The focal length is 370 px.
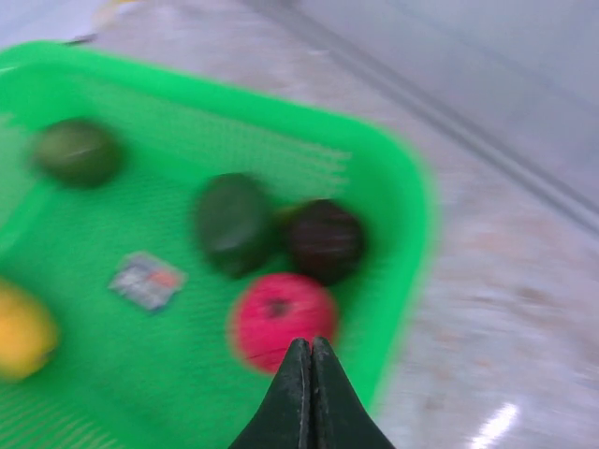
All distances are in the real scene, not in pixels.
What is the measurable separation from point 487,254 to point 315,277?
0.441 ft

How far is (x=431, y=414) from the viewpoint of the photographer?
236 mm

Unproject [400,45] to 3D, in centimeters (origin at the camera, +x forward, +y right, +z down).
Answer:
(38.9, 10.4, -19.2)

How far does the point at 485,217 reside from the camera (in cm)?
28.5

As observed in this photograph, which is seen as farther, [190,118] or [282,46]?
[282,46]

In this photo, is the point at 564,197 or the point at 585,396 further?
the point at 564,197

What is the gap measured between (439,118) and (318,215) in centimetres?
18.2

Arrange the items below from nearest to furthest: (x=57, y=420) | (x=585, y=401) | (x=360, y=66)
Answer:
1. (x=585, y=401)
2. (x=57, y=420)
3. (x=360, y=66)

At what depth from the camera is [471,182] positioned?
0.299 metres

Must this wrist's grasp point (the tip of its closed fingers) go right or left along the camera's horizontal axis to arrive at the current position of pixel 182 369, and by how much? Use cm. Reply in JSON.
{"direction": "left", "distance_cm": 9.0}

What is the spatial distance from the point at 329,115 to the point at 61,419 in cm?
27.8

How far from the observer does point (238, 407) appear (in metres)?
0.248

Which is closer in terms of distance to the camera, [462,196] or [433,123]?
[462,196]

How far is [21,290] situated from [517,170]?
43.4cm

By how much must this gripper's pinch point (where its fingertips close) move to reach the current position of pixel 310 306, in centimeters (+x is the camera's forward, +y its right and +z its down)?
(11.9, 0.2, 1.3)

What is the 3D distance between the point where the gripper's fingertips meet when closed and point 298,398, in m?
0.031

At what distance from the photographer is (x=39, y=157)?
302mm

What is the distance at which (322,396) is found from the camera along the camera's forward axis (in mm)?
65

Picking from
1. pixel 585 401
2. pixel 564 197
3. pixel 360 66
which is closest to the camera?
pixel 585 401

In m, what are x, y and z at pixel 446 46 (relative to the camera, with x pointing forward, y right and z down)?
(0.344, 0.136, -0.169)

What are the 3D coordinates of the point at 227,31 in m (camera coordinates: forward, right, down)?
(0.422, -0.087, -0.225)

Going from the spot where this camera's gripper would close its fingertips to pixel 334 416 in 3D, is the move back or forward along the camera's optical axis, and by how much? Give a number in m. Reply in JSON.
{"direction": "back", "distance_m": 0.037}

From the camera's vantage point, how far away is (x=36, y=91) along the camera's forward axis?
0.305 metres

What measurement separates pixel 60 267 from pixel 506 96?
423 mm

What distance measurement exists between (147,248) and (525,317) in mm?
295

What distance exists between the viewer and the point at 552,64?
0.280m

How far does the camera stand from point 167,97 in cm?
26.1
